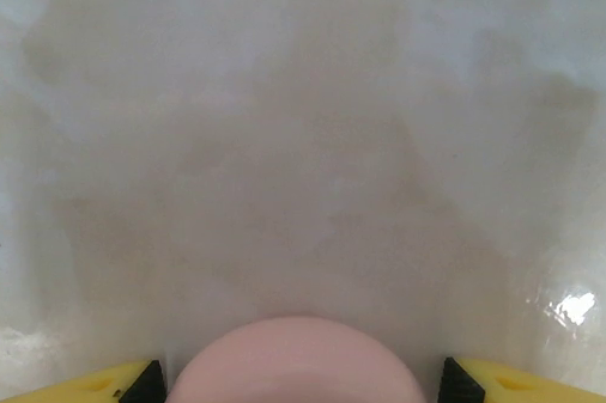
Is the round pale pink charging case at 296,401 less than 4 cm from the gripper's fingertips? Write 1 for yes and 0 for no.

1

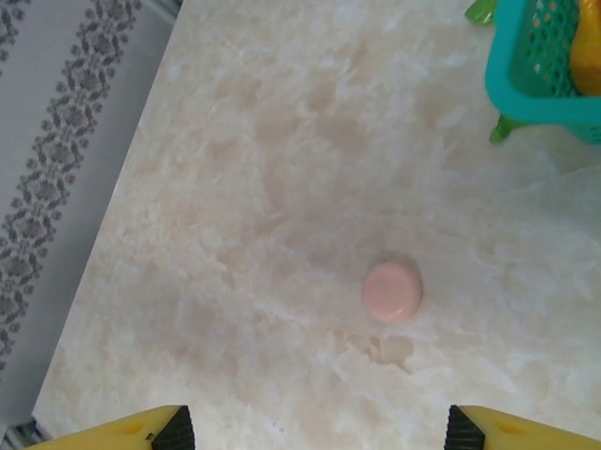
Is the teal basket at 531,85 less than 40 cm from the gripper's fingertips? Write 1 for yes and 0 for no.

1

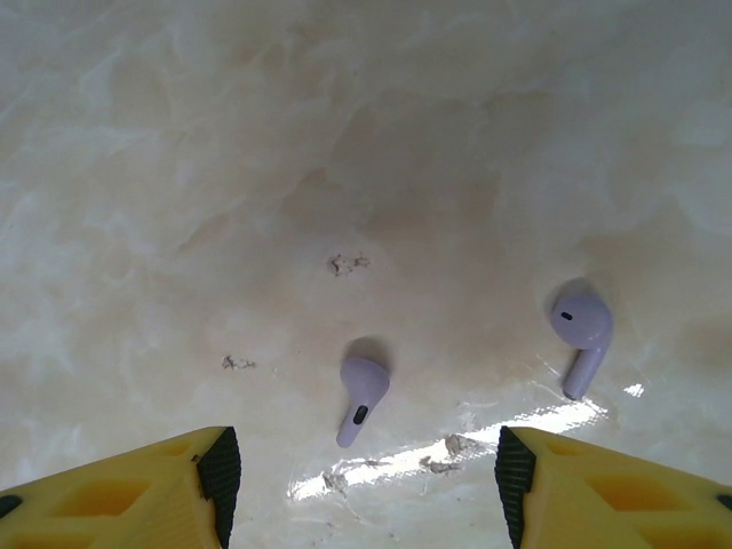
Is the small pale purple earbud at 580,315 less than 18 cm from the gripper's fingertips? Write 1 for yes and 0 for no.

1

